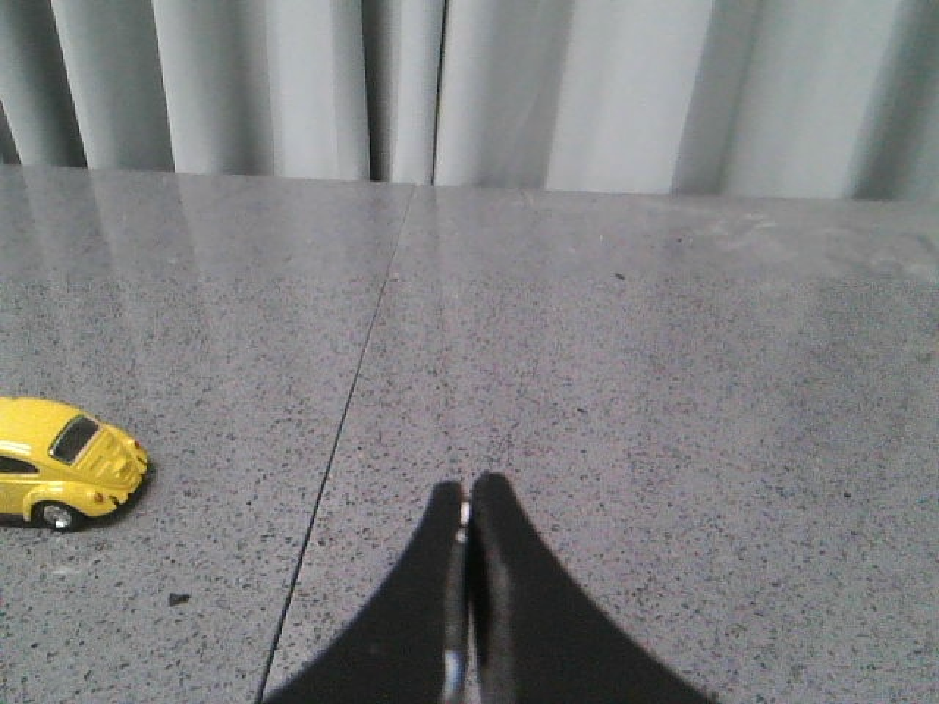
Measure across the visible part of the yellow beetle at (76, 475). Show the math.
Actual size ≈ 4.8 cm
Edge pixels: (76, 406), (76, 521)
Size in pixels = 521 - 406 = 115 px
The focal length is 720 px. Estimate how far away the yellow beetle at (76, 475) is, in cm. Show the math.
Depth = focal length * actual size / size in pixels = 720 * 4.8 / 115 = 30.1 cm
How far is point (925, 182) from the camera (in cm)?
67.8
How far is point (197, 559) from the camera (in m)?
0.287
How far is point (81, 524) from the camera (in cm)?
30.2
